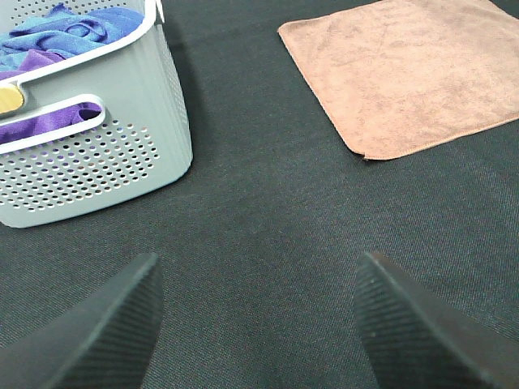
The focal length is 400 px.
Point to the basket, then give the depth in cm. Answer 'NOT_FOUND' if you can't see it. [122, 137], 38 cm
